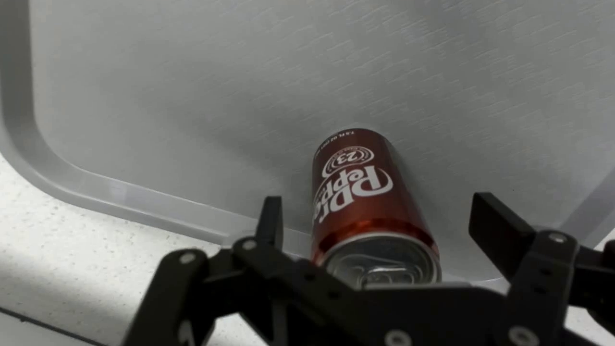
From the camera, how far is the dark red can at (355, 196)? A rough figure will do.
16 centimeters
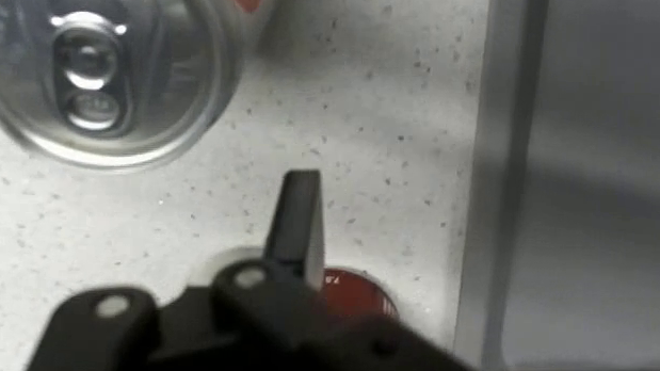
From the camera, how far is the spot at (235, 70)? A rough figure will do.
16 centimeters
